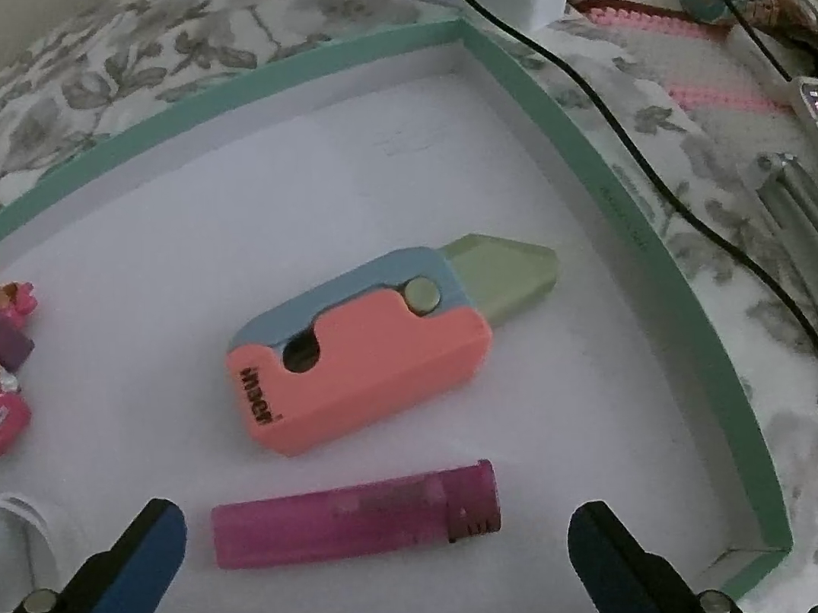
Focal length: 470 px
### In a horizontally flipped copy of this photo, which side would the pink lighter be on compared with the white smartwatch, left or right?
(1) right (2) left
2

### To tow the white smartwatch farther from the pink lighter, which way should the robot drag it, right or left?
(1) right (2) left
2

